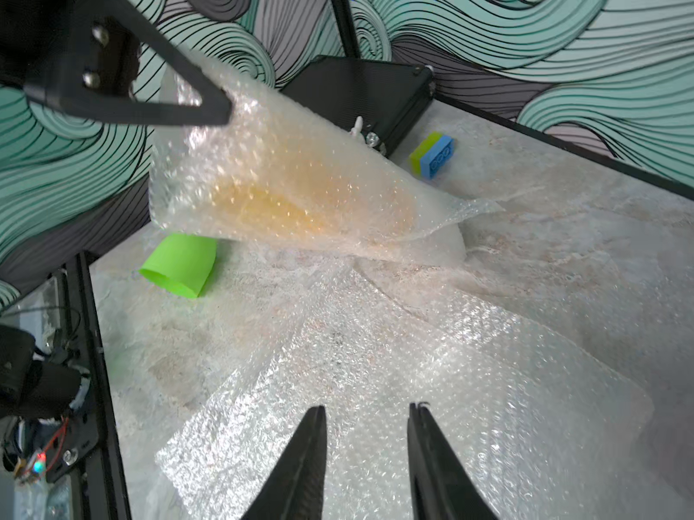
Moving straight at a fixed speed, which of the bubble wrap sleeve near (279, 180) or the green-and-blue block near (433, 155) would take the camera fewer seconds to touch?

The bubble wrap sleeve.

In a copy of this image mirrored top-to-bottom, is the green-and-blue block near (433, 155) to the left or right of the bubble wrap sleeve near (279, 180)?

Right.

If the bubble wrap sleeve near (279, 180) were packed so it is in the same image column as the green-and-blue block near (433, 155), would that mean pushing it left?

No.

